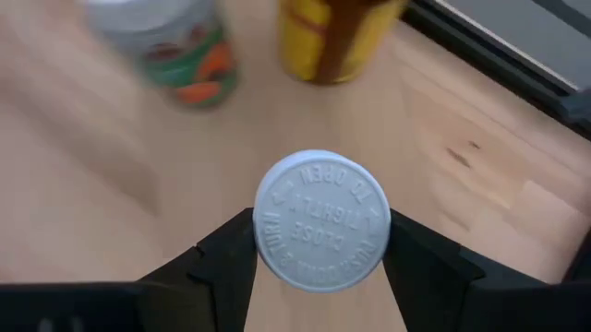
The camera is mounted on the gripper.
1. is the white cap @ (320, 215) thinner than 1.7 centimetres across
no
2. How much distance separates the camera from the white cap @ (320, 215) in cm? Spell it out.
nine centimetres
